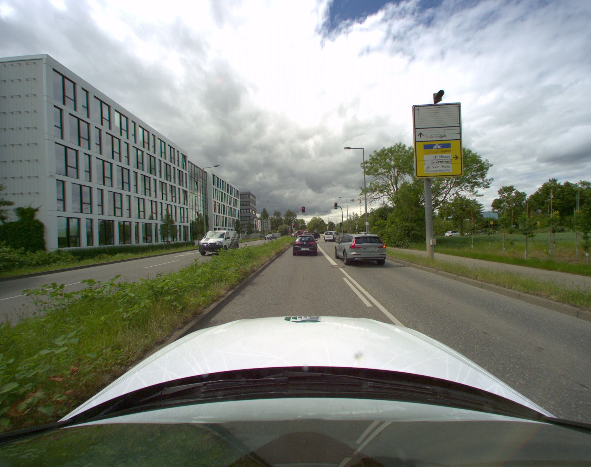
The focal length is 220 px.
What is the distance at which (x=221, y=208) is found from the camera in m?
63.5

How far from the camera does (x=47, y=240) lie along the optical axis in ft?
67.3

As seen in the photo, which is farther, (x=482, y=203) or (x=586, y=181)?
(x=586, y=181)

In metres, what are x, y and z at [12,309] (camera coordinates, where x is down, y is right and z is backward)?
(1.71, -6.45, -4.96)

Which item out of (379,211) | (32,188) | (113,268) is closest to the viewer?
(113,268)

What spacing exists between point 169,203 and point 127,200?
886cm

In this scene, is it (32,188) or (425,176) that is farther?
(32,188)

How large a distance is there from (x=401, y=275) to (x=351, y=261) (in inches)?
104

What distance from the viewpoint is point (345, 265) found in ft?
33.4

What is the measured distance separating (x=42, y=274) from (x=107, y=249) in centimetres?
1860

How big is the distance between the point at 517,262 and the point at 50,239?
36454mm

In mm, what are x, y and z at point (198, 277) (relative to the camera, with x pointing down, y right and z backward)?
(1033, -2336, -5088)

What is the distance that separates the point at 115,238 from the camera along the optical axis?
27.4 m

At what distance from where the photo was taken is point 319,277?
300 inches

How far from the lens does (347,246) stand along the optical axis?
1011 centimetres

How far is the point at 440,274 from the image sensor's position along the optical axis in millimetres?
7659

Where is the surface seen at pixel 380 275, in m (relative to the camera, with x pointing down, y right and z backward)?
(1.50, 2.85, -7.83)

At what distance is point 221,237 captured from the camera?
59.5 feet

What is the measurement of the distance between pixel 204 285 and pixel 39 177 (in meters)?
27.7

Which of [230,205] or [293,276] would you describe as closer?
[293,276]

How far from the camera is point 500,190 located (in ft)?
150

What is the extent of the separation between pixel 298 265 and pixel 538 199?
61.3 meters

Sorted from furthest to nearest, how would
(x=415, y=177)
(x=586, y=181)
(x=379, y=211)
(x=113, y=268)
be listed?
(x=586, y=181), (x=379, y=211), (x=113, y=268), (x=415, y=177)
